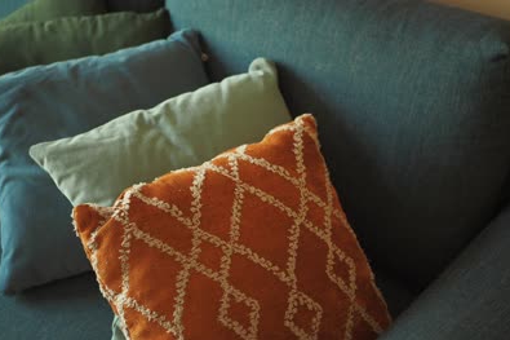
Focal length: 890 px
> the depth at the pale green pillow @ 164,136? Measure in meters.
About 1.546 m from the camera.
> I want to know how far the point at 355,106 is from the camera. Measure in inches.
It's roughly 60.1 in from the lens.
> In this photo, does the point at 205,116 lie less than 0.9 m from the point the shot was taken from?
No.
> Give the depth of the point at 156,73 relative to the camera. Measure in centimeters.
About 167.6 cm from the camera.
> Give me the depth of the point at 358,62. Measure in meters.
Somewhere near 1.505 m.
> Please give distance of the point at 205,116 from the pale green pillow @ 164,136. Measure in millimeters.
I'd say 80 mm.
